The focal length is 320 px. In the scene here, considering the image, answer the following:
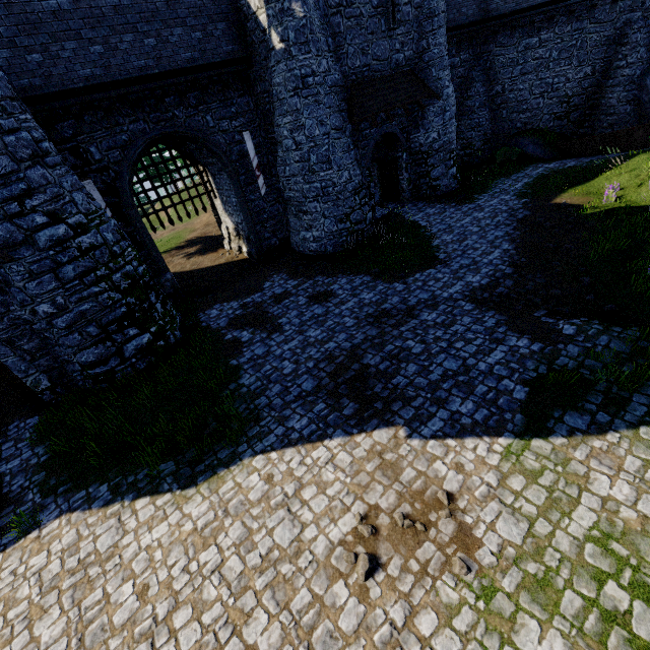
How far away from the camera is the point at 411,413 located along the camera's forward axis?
7.55 metres

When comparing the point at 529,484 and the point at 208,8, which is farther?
the point at 208,8

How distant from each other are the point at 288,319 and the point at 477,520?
8.72m

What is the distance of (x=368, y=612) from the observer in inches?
194

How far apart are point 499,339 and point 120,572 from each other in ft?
33.1

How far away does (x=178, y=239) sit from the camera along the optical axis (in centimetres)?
2580

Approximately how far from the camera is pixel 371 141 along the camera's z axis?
16594 millimetres

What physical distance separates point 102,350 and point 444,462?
36.5 ft

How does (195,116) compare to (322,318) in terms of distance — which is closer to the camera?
(322,318)

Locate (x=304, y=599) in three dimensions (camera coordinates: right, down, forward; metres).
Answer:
(-0.33, 4.41, 5.22)

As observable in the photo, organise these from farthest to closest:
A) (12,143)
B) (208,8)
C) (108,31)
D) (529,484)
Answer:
(208,8) → (108,31) → (12,143) → (529,484)

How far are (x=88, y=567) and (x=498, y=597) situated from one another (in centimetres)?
742

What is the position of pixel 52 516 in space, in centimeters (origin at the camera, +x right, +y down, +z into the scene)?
(-639, 448, 761)

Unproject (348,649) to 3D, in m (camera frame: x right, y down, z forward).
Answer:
(0.34, 4.66, 4.66)

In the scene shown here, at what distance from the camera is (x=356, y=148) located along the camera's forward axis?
16.2m

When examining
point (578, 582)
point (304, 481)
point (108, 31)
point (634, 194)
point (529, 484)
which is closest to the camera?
point (578, 582)

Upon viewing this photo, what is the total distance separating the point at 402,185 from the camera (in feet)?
64.3

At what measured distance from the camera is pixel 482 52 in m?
21.2

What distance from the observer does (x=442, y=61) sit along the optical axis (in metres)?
17.3

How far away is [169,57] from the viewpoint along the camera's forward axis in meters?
12.4

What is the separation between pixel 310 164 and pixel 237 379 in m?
9.96

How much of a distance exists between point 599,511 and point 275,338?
9.27 metres
